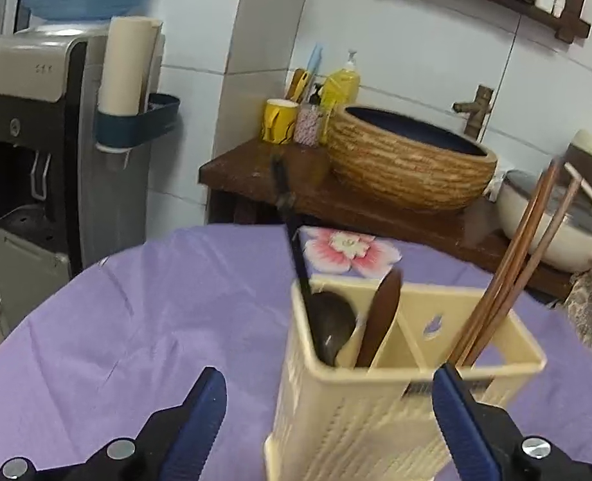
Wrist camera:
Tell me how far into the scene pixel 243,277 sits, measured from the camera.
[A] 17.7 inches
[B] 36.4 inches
[A] 17.7 inches
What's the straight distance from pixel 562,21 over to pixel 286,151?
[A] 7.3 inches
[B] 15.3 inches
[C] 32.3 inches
[C] 32.3 inches
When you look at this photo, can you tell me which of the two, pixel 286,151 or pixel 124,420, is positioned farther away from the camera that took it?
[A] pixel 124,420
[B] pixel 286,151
[B] pixel 286,151
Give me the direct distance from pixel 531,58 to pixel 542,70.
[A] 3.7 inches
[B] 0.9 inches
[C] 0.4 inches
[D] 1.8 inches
[D] 1.8 inches
